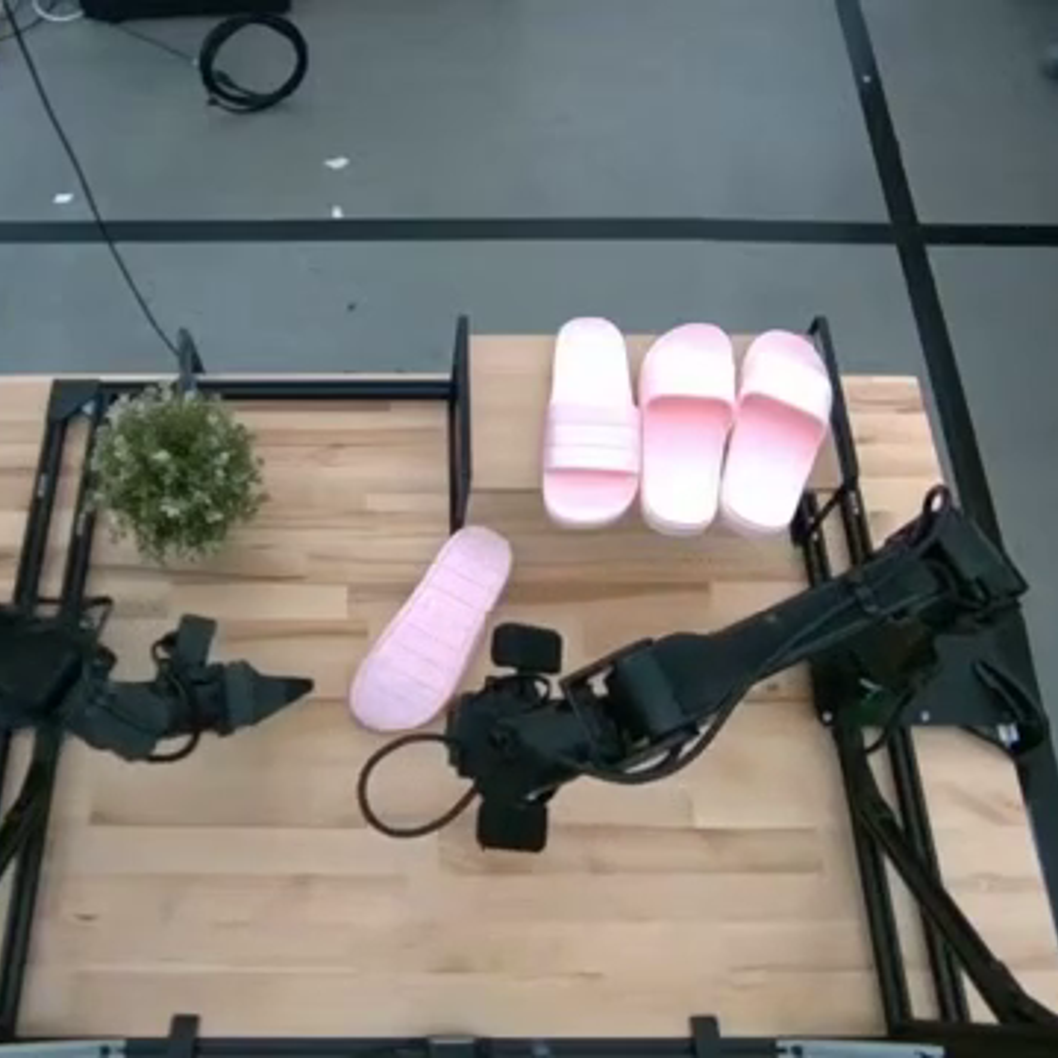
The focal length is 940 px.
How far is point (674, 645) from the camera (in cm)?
65.0
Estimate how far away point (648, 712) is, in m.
0.638
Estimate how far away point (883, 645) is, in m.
0.889
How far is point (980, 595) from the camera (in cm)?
65.7
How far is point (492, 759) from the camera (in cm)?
66.2
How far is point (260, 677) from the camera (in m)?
0.874
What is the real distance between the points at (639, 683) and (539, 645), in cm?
17.0
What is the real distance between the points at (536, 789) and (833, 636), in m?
0.225
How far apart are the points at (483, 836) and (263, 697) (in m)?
0.252
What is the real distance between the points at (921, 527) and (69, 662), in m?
0.694
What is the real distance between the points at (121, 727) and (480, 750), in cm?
30.2
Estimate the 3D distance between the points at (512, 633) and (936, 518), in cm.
33.5
